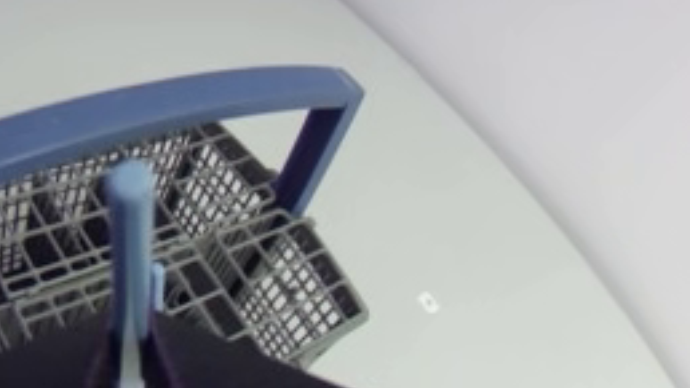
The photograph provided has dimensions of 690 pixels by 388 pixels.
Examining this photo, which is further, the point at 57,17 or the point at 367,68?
the point at 367,68

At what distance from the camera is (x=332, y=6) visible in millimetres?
788

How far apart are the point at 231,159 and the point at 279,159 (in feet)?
0.685

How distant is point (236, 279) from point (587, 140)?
50.8cm

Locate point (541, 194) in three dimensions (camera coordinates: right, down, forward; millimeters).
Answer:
(241, 2, 712)

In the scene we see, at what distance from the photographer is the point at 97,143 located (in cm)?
15.7

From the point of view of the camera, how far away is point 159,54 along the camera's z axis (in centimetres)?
55.1

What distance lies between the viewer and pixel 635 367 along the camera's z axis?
59.4cm

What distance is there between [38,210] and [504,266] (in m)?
0.452

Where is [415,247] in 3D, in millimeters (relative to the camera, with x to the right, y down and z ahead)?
(64, 47, 539)

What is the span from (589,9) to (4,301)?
61.9 centimetres

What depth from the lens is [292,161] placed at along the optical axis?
0.961 ft

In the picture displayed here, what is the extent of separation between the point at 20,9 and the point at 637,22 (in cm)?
63.4

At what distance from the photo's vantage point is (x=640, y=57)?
23.15 inches

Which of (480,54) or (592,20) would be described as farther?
(480,54)

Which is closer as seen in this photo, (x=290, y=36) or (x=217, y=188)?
(x=217, y=188)

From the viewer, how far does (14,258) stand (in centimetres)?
22.3

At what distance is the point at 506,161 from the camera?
0.731 meters

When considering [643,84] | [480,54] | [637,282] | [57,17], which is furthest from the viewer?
[480,54]

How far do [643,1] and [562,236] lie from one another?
27.0 cm

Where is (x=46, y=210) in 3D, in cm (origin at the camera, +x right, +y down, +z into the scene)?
(-13.4, 0.8, 25.1)

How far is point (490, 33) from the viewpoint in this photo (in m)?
0.699

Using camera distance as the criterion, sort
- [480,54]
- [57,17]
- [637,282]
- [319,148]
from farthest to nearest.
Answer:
[480,54] → [637,282] → [57,17] → [319,148]
